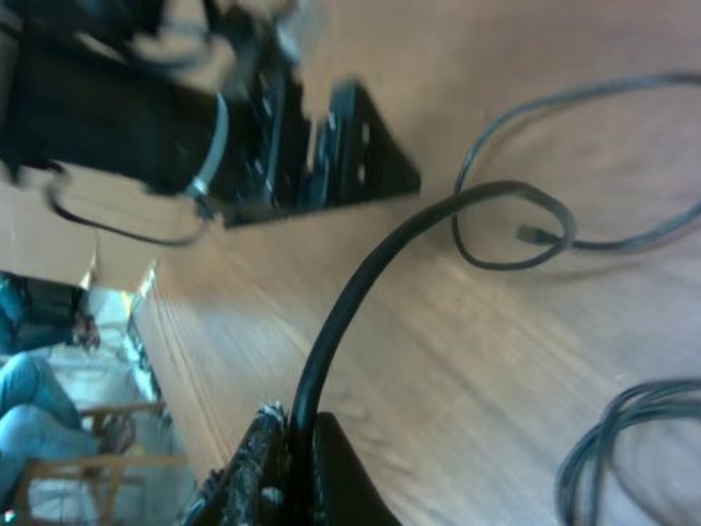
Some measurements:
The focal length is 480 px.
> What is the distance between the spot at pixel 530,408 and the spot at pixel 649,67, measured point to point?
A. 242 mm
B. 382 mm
A
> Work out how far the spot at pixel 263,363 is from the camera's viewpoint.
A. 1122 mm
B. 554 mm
B
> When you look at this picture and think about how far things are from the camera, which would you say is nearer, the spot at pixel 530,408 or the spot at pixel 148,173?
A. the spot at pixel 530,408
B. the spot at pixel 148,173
B
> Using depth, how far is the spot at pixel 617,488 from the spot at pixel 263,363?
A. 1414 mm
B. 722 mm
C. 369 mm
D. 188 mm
C
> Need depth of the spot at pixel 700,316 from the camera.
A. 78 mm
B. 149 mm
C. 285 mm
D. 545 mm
C
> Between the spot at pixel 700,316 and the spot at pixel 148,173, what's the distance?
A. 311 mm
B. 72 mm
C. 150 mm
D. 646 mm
A
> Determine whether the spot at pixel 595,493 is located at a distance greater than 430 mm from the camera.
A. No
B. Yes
A
